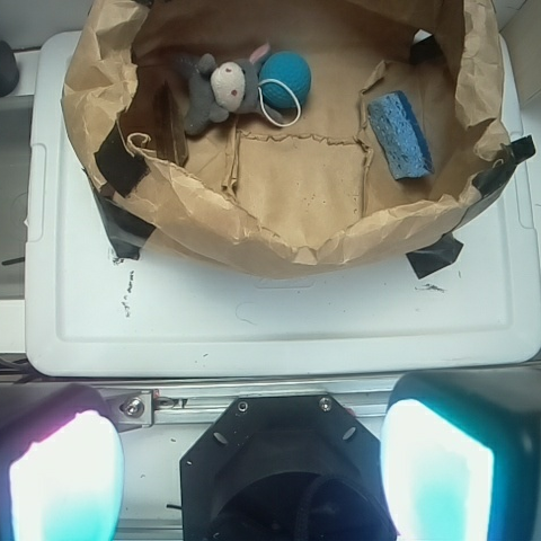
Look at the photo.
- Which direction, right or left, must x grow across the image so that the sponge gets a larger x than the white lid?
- Right
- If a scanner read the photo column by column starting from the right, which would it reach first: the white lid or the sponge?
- The sponge
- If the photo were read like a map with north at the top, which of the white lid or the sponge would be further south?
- The white lid
